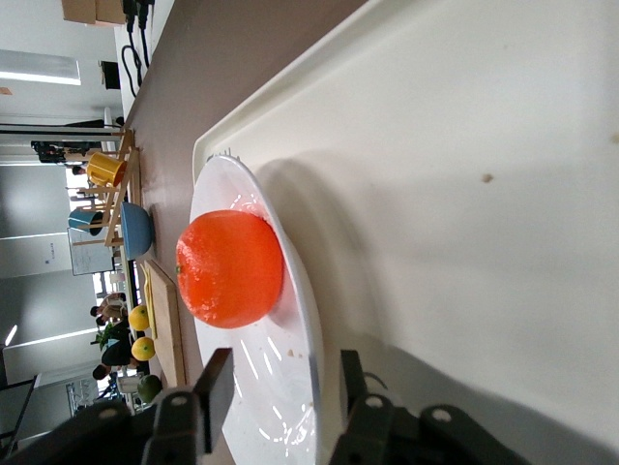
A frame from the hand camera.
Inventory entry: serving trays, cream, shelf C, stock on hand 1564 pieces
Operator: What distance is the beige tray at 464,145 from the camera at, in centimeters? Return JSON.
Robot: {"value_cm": 11.7}
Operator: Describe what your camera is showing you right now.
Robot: The view, turned on its side, shows a shiny orange-red round item on a white plate beside a cream tray, with black gripper fingers in front and mugs, a blue bowl, a wooden board and people in the room behind.
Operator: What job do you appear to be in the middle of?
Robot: I seem to be handling food, probably moving the round orange-red item or its plate.
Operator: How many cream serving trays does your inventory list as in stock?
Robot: The inventory lists 1564 pieces.
